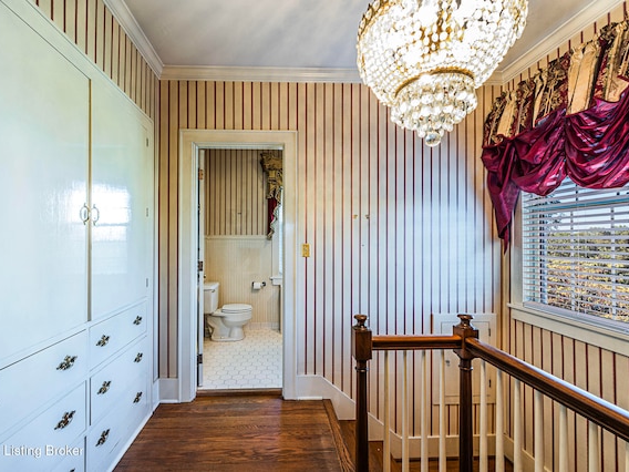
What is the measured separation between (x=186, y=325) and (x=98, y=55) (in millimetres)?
1830

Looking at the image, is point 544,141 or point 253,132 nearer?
point 544,141

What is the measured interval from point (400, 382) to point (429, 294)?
2.49ft

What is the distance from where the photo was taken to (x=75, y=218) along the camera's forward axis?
53.9 inches

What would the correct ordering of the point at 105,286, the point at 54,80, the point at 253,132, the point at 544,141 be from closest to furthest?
the point at 54,80
the point at 105,286
the point at 544,141
the point at 253,132

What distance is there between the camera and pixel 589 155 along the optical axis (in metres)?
1.67

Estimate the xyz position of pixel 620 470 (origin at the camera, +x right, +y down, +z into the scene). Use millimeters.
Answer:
(1643, 1258, 1634)

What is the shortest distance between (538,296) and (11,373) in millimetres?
2972

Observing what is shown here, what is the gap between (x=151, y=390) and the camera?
2.19 meters

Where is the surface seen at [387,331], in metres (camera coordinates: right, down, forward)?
(0.59, 0.78, 2.46)

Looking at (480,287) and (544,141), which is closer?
(544,141)

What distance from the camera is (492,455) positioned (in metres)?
2.50

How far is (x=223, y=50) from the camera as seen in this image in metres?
2.16

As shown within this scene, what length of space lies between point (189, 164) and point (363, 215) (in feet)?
4.75

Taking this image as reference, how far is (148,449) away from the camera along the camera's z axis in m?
1.83

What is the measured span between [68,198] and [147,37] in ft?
4.51

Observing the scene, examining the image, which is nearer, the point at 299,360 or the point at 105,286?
the point at 105,286

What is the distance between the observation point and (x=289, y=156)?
95.8 inches

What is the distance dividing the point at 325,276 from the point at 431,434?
157cm

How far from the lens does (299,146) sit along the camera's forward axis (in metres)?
2.45

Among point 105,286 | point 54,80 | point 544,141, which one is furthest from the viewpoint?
point 544,141

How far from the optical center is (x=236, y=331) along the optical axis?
13.0 ft

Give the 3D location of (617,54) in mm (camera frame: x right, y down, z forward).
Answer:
(1469, -879, 1477)
